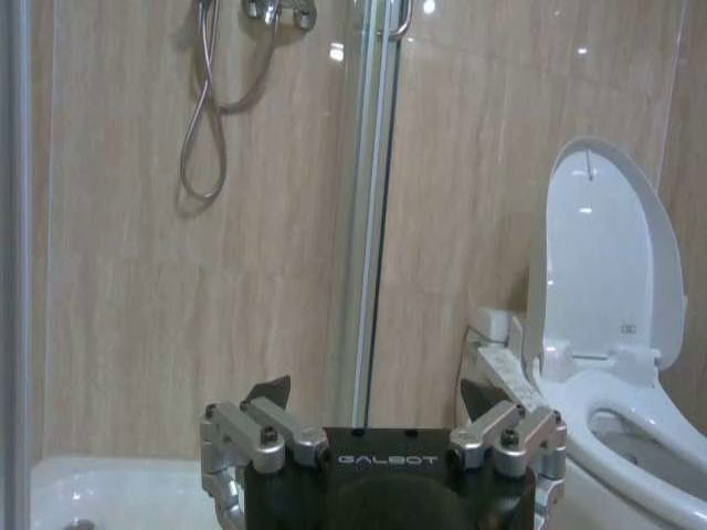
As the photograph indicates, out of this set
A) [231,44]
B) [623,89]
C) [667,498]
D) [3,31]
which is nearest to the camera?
[3,31]

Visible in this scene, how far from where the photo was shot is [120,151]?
37.51 inches

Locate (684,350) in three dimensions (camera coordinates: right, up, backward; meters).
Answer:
(1.026, -0.204, -1.141)

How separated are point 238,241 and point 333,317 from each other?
316 millimetres

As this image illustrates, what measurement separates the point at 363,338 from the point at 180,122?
0.69 meters

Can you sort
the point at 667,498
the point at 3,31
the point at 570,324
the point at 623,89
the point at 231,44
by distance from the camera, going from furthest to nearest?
the point at 623,89
the point at 231,44
the point at 570,324
the point at 667,498
the point at 3,31

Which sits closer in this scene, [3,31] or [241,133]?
[3,31]

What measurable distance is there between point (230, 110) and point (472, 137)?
732 millimetres

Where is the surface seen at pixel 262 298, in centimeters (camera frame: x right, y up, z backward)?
(-28.3, -7.1, -103.2)

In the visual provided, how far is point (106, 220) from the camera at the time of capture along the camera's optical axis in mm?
951

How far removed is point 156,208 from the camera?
0.97 m

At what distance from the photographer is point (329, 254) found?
41.93 inches

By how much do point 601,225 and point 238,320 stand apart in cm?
101.0

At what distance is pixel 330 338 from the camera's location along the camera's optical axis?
3.440ft

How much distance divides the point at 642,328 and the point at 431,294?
55.2 centimetres

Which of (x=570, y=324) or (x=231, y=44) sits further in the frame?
(x=231, y=44)

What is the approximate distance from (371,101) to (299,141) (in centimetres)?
38.2

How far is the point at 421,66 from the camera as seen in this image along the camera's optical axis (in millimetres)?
1103

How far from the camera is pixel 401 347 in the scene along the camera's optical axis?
111.8cm

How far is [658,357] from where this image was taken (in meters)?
0.92

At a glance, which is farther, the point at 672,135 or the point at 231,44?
the point at 672,135

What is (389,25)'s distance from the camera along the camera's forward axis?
0.68 metres

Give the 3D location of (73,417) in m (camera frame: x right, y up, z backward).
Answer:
(-0.764, -0.305, -0.945)
